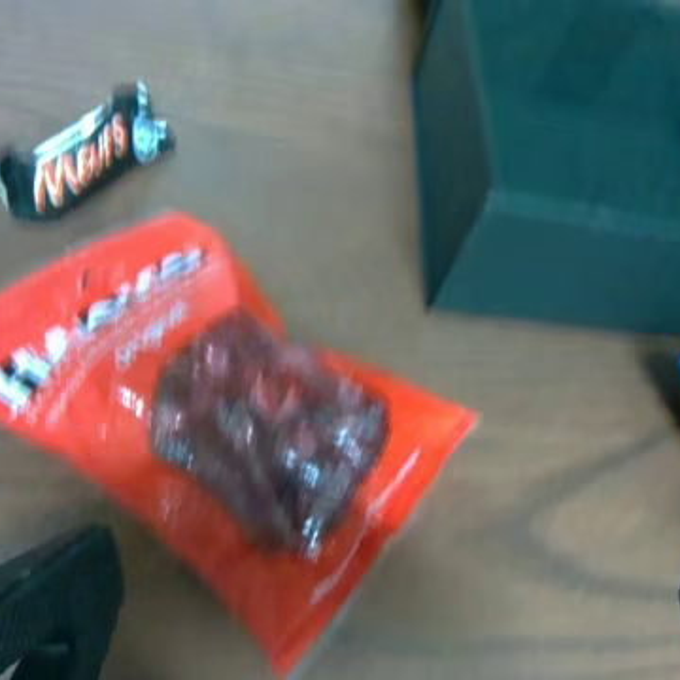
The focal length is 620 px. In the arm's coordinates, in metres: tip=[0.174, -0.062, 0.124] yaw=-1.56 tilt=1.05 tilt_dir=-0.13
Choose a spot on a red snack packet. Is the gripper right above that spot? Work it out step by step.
Red snack packet: pixel (269, 450)
Going straight down, the gripper lands at: (301, 644)
Offset right in the picture ≈ -0.018 m
Offset up in the picture ≈ 0.055 m
Picture right, in the arm's axes = (cos(yaw), sin(yaw)) = (cos(-1.56), sin(-1.56)) = (0.011, -1.000)
Picture up, in the arm's axes = (-sin(yaw), cos(yaw)) = (1.000, 0.011)
Move = offset right * picture right + offset up * picture up = -0.018 * (0.011, -1.000) + 0.055 * (1.000, 0.011) = (0.055, 0.019) m
Target = tip + move = (0.174, -0.062) + (0.055, 0.019) = (0.229, -0.043) m
Distance to move = sqrt(0.055^2 + 0.019^2) = 0.058 m
Lined up (within 0.02 m)? 0.058 >= 0.02, so no
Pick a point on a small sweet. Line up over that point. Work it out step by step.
Small sweet: pixel (118, 140)
Going straight down, the gripper lands at: (301, 644)
Offset right in the picture ≈ -0.102 m
Offset up in the picture ≈ 0.198 m
Picture right, in the arm's axes = (cos(yaw), sin(yaw)) = (cos(-1.56), sin(-1.56)) = (0.011, -1.000)
Picture up, in the arm's axes = (-sin(yaw), cos(yaw)) = (1.000, 0.011)
Move = offset right * picture right + offset up * picture up = -0.102 * (0.011, -1.000) + 0.198 * (1.000, 0.011) = (0.197, 0.104) m
Target = tip + move = (0.174, -0.062) + (0.197, 0.104) = (0.371, 0.042) m
Distance to move = sqrt(0.197^2 + 0.104^2) = 0.223 m
Lined up to begin with (within 0.02 m)? 0.223 >= 0.02, so no
